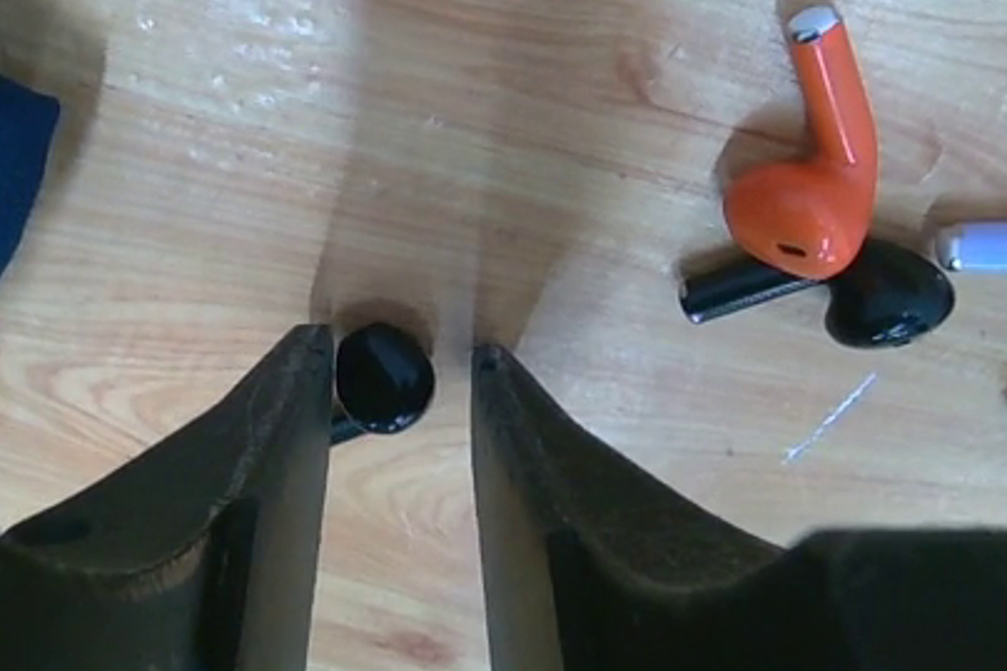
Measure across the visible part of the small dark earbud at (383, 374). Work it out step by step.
True size ≈ 1.7 cm
Opposite edges: (383, 325), (383, 432)
Apparent size = 432 - 325 = 107 px
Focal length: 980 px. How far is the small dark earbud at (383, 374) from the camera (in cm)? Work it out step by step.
Depth = focal length × true size / apparent size = 980 × 1.7 / 107 = 15.6 cm
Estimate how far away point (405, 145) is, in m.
0.130
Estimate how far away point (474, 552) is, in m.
0.183
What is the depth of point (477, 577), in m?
0.188
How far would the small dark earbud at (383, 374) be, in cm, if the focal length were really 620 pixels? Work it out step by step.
Depth = focal length × true size / apparent size = 620 × 1.7 / 107 = 9.9 cm
